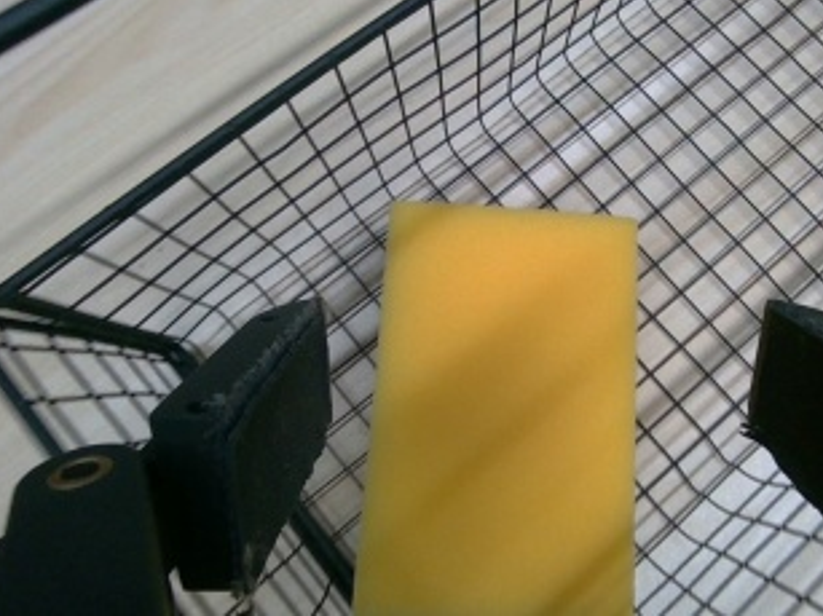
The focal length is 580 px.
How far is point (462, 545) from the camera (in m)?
0.137
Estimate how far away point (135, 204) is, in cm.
11.5
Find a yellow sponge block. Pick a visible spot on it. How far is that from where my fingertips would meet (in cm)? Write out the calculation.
Where the fingertips would meet: at (540, 333), depth ≈ 11.4 cm
Yellow sponge block: at (497, 528), depth ≈ 13.9 cm
Forward = object depth − fingertip depth = 13.9 − 11.4 = 2.5 cm
Right of the fingertips ≈ -0.8 cm
Down from the fingertips ≈ 4.8 cm
Total distance = √(forward² + right² + down²) = √(2.5² + (-0.8)² + 4.8²) = 5.5 cm
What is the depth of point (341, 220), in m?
0.191
